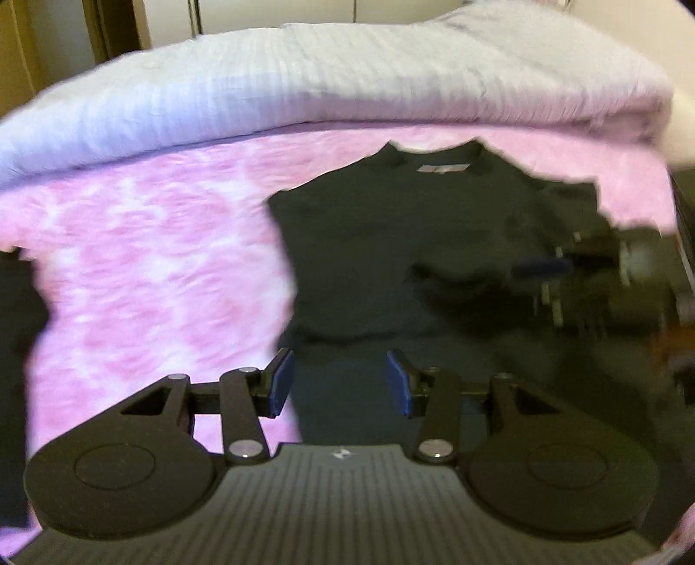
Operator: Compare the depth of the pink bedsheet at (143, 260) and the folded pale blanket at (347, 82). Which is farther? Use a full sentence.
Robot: Of the two, the pink bedsheet at (143, 260) and the folded pale blanket at (347, 82), the farther is the folded pale blanket.
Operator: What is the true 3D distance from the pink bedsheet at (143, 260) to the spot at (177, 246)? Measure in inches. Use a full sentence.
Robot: Taking depth into account, the pink bedsheet at (143, 260) and the spot at (177, 246) are 1.7 inches apart.
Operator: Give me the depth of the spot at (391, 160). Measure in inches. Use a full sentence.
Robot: The spot at (391, 160) has a depth from the camera of 15.7 inches.
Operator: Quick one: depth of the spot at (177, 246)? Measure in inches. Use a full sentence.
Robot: The spot at (177, 246) appears at a camera distance of 12.7 inches.
